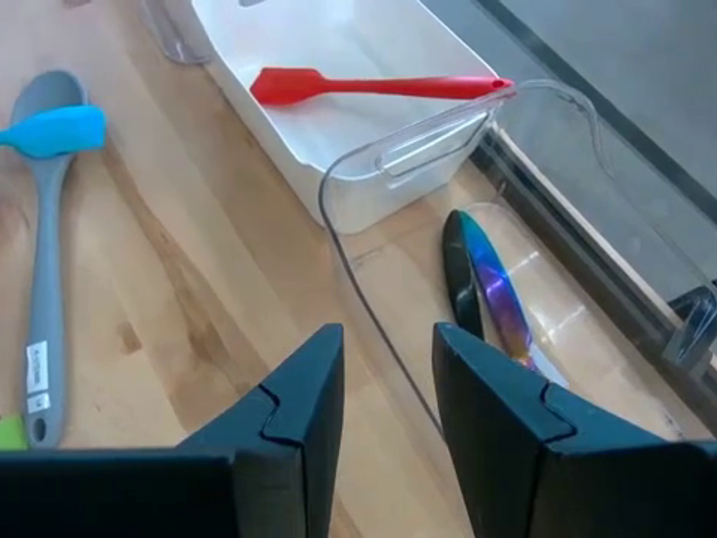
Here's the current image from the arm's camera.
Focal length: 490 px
Operator: Estimate the distance that separates the spot at column 623, row 359 and the spot at column 115, row 218. (Unit: cm)
Robot: 35.7 centimetres
Operator: From where this photo was taken, how far away is the spot at column 380, row 363 (cm)?
Robot: Looks like 30.8 centimetres.
Operator: The spot at column 269, row 314 vs the spot at column 333, row 60: is the first one farther from the camera?
Robot: Nope.
Operator: distance camera the spot at column 447, row 298
(Unit: cm)
Robot: Somewhere near 33.1 centimetres.
Operator: the spot at column 115, row 218 further than 10 centimetres from cam
Robot: Yep.
Operator: Based on this photo, what's the distance between the spot at column 447, row 298 and the spot at column 596, row 290 (cm)?
Robot: Around 10.2 centimetres, point to point.
